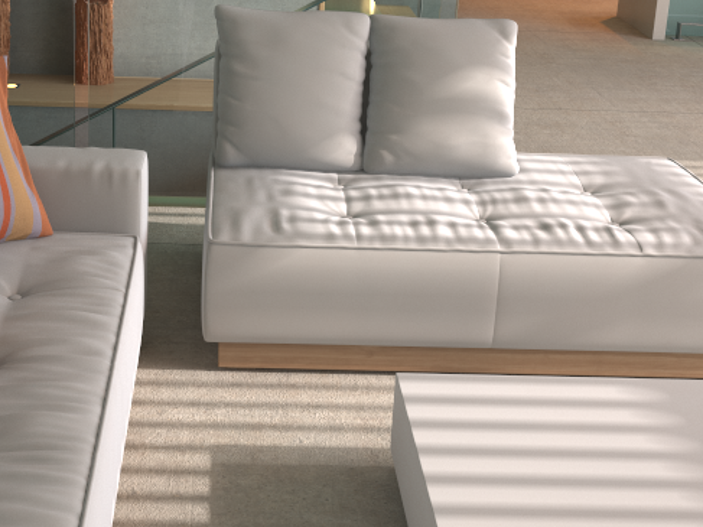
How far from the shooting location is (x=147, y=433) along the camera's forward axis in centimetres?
320

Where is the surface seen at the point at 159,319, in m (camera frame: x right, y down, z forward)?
(-0.58, 0.17, 3.83)

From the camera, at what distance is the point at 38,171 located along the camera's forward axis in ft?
10.8

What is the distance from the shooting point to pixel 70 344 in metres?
2.71

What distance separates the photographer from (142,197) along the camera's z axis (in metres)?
3.37

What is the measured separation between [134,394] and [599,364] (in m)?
1.28

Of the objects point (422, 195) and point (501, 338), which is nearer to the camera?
point (501, 338)

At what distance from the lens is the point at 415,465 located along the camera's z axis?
2.74 m

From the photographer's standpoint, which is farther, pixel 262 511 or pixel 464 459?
pixel 262 511

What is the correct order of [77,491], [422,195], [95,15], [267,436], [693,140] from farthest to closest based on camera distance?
1. [693,140]
2. [95,15]
3. [422,195]
4. [267,436]
5. [77,491]

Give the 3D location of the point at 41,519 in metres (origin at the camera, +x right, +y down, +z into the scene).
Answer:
(-0.51, 0.42, 2.11)

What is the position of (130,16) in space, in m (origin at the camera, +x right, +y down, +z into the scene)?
(-0.79, -0.88, 4.48)

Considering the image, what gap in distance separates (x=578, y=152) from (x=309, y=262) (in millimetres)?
2653

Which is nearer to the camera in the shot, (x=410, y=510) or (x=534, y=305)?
(x=410, y=510)

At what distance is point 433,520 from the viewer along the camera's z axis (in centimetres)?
250

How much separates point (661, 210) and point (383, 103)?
89 cm

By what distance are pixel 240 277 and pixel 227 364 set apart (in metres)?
0.28

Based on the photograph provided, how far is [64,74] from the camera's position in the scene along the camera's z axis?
454 centimetres

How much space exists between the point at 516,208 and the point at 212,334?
96 cm

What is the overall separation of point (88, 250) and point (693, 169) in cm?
324

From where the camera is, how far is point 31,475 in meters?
2.23

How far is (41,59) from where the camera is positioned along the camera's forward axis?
4512mm

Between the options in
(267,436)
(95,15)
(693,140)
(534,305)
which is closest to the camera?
(267,436)
